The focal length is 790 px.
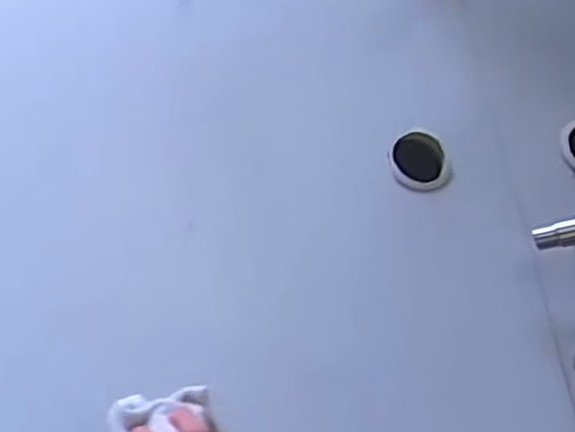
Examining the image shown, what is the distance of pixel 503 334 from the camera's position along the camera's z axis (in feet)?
2.664

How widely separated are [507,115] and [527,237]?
14.2cm

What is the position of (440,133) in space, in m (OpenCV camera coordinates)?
(0.158, -0.090, 0.865)

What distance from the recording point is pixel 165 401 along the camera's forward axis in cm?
71.5

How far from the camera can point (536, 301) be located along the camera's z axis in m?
0.813

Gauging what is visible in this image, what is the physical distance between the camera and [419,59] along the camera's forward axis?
894 mm

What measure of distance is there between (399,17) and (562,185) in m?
0.247

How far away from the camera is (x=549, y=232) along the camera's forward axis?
781 millimetres

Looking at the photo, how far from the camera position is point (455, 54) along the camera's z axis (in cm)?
89.4

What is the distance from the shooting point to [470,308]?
2.733ft

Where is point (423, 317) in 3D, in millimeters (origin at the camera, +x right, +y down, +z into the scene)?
(135, 99, 860)

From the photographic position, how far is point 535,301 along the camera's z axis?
31.98 inches

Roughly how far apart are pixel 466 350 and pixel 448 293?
5.6cm

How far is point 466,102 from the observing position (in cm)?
88.2

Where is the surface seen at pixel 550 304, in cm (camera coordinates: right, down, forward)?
(24.4, 7.9, 81.6)
